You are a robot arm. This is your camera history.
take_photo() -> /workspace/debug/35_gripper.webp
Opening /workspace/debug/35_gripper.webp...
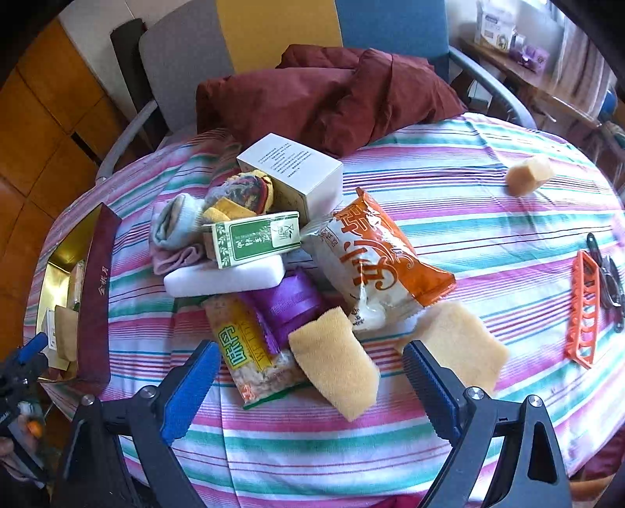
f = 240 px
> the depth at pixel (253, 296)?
7.1 inches
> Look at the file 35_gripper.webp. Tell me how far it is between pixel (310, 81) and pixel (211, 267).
10.7 inches
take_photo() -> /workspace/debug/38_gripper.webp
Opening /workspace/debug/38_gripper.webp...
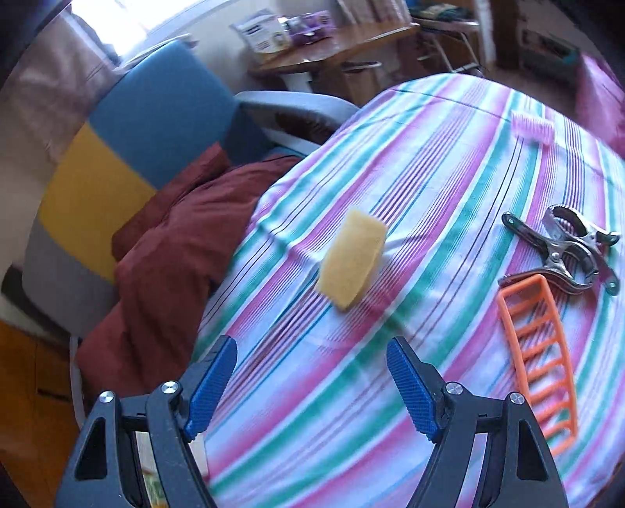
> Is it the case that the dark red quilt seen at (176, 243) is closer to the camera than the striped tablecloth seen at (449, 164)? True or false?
false
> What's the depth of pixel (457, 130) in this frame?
7.8 inches
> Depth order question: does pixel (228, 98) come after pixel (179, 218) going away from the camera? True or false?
true
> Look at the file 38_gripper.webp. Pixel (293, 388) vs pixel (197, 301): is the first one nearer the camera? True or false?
true
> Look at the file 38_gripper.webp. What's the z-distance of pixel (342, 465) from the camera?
5.5 inches
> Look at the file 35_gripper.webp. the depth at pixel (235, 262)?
6.2 inches
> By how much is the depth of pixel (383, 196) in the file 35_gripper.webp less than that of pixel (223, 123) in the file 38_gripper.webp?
8.1 inches
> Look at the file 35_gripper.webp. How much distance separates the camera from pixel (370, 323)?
5.9 inches
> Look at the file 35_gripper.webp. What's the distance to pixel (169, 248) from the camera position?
7.2 inches
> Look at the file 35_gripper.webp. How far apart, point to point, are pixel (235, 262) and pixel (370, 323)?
3.9 inches
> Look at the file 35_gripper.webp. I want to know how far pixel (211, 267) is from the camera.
6.6 inches
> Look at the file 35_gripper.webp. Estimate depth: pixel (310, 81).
9.8 inches
